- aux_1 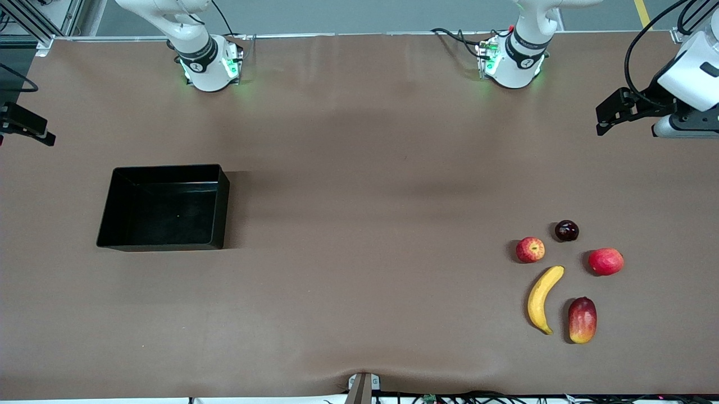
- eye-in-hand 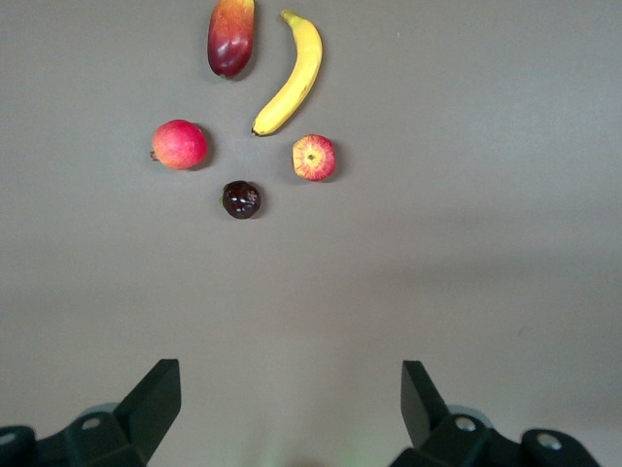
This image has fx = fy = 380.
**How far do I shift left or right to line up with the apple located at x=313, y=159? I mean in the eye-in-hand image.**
right by 0.9 cm

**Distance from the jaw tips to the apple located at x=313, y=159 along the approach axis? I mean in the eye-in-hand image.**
around 40.1 cm

